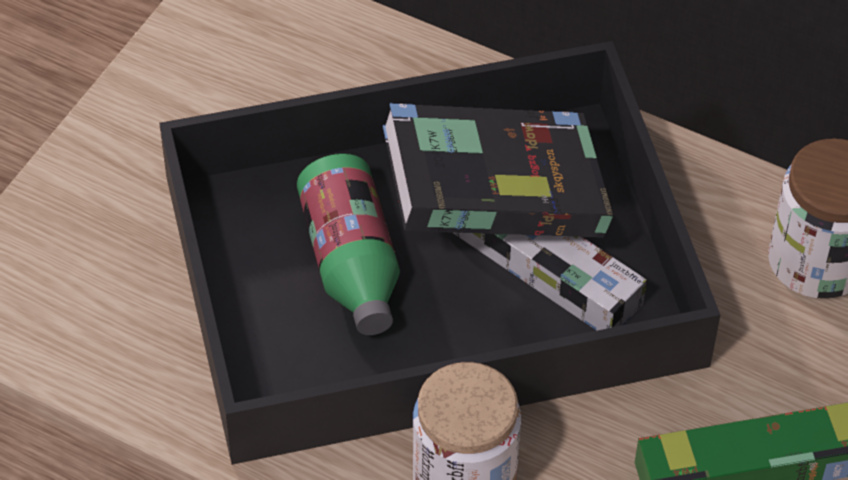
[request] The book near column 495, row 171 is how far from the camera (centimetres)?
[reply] 185 cm
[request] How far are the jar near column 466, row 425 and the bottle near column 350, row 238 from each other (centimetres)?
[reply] 23 cm
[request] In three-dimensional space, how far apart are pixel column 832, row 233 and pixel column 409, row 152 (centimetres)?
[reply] 35 cm
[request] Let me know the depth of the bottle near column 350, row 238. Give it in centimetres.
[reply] 186 cm
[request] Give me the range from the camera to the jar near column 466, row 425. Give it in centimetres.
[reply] 169 cm
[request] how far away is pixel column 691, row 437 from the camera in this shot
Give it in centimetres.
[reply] 178 cm
